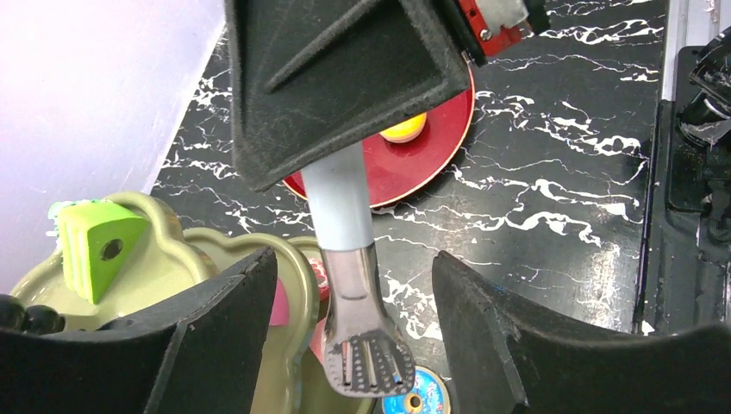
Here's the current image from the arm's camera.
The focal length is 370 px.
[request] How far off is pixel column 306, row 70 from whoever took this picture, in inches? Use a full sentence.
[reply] Pixel column 306, row 70 has a depth from the camera of 3.9 inches.
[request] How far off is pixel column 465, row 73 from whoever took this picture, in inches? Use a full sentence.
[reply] Pixel column 465, row 73 has a depth from the camera of 3.1 inches.
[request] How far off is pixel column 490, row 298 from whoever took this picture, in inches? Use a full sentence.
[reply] Pixel column 490, row 298 has a depth from the camera of 3.6 inches.
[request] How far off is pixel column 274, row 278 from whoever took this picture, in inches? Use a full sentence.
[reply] Pixel column 274, row 278 has a depth from the camera of 5.8 inches.
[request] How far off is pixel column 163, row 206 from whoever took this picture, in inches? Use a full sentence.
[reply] Pixel column 163, row 206 has a depth from the camera of 10.8 inches.
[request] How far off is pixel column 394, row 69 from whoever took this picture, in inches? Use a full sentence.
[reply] Pixel column 394, row 69 has a depth from the camera of 3.6 inches.
